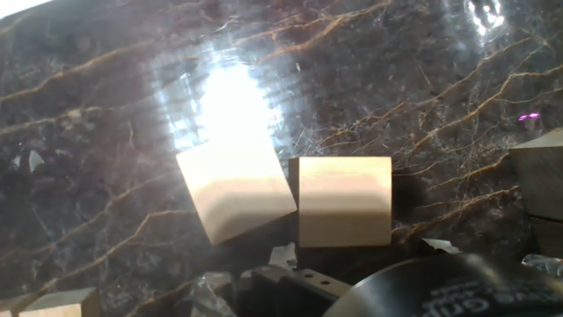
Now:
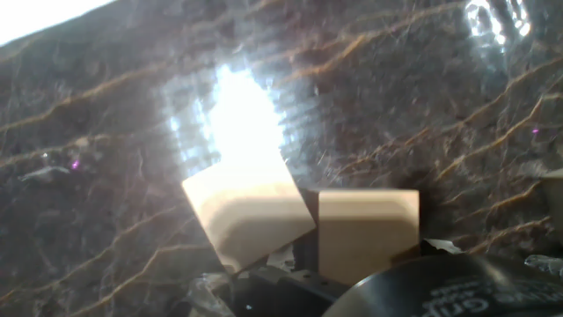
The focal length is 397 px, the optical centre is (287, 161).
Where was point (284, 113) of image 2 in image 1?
[268, 88]
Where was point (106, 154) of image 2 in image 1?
[98, 125]
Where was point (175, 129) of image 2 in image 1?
[163, 102]
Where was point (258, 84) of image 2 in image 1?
[242, 61]
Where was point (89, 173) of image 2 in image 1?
[82, 143]
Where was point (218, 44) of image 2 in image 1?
[203, 22]
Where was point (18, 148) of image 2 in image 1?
[12, 119]
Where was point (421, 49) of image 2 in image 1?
[397, 28]
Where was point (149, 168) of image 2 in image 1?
[140, 139]
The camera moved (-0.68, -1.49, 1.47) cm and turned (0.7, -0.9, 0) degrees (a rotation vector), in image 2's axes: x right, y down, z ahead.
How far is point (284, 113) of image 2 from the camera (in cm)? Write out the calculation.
Match in image 1: (268, 88)
Lens distortion: small
Corrected for the turn = (268, 88) rotated by (-0.7, 0.9, 0) degrees = (274, 93)
Disparity in y = 93 - 113 = -20 px
Pixels from centre = 93 - 161 = -68 px
Depth = (focal length × move down - pixels from centre × move ahead) / disparity = (397 × (-1.49) - (-68) × 1.47) / (-20) = (-591.53 - (-99.96)) / (-20) = -491.57 / (-20) = 24.6 cm
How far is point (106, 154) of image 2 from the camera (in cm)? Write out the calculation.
Match in image 1: (98, 125)
Lens distortion: small
Corrected for the turn = (98, 125) rotated by (-0.7, 0.9, 0) degrees = (106, 130)
Disparity in y = 130 - 154 = -24 px
Pixels from centre = 130 - 161 = -31 px
Depth = (focal length × move down - pixels from centre × move ahead) / disparity = (397 × (-1.49) - (-31) × 1.47) / (-24) = (-591.53 - (-45.57)) / (-24) = -545.96 / (-24) = 22.7 cm
